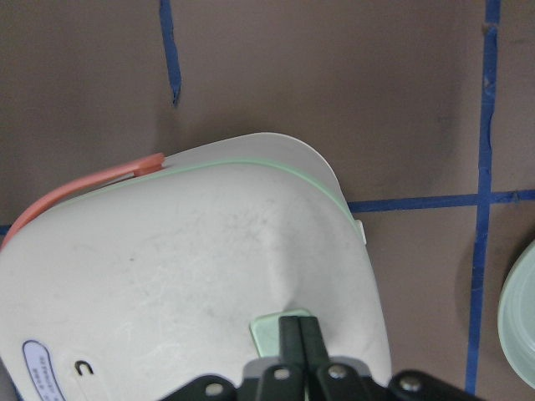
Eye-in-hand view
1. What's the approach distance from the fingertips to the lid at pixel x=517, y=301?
0.163m.
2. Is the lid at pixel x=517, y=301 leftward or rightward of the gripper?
Right.
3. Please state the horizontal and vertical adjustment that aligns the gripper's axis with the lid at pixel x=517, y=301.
Right by 0.197m and down by 0.042m.
